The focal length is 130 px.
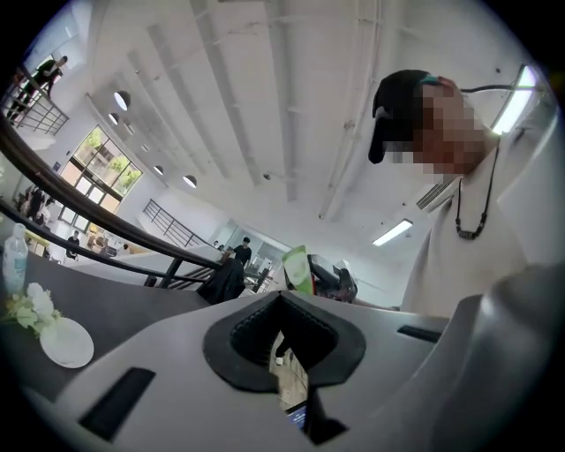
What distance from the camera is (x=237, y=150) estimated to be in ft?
10.375

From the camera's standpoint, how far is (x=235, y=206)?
4338mm

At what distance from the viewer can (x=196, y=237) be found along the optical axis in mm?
3967

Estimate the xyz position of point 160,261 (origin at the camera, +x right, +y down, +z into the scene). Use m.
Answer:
(-1.974, 0.584, 1.702)

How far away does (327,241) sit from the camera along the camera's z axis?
353.8cm

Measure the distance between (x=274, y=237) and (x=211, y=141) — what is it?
332.4cm

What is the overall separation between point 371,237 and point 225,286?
367.8 centimetres

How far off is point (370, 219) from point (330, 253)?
1.332m

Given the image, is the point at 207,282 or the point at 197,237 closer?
the point at 207,282

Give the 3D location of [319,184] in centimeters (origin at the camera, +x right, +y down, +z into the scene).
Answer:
(86.6, -94.8, 295.5)

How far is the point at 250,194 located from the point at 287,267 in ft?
14.630

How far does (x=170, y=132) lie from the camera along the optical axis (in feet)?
9.453

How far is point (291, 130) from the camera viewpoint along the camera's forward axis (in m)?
2.129

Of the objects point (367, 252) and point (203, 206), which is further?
point (203, 206)

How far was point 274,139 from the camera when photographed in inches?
99.63

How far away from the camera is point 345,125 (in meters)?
1.440

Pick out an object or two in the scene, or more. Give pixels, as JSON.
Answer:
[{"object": "plate", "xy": [63, 342]}]

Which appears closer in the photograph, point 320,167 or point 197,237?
point 320,167
